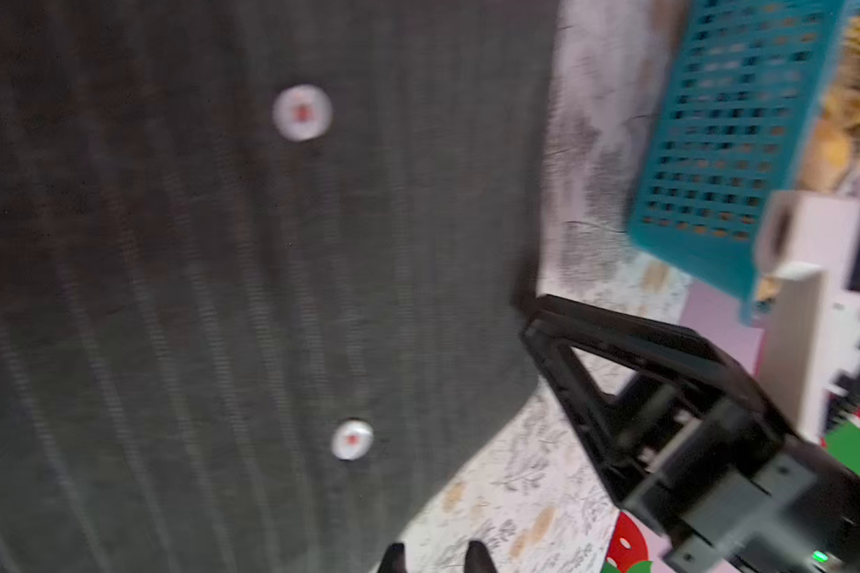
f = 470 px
- Vertical direction from the gripper's centerline to the striped cloth at [106, 292] in wrist view: Up.
- the striped cloth at [106, 292] range from camera: 10.2 cm.
- the striped cloth at [106, 292] offset from gripper (L/R): 7.1 cm to the left.
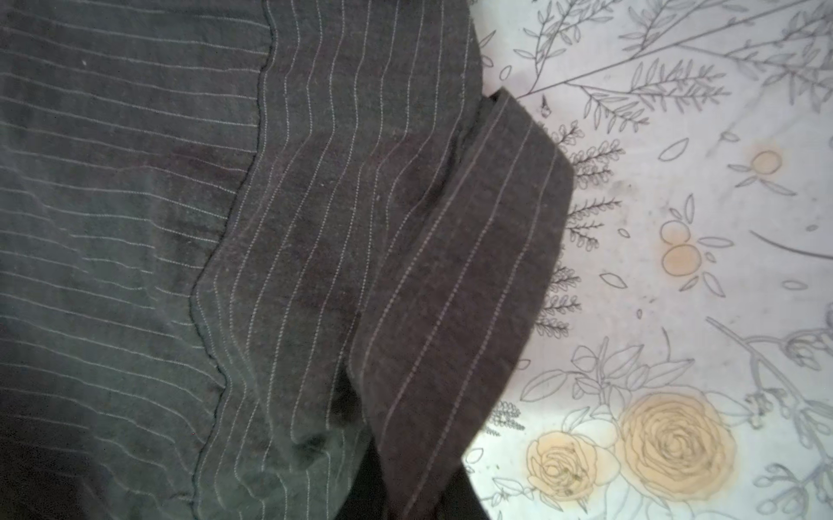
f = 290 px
- Vertical direction from the gripper's centerline to the dark charcoal pinstriped cloth shirt at [282, 217] in wrist view: Up.
- the dark charcoal pinstriped cloth shirt at [282, 217] range from camera: 12.1 cm.
- the dark charcoal pinstriped cloth shirt at [282, 217] offset from gripper (L/R): 5.2 cm to the left.
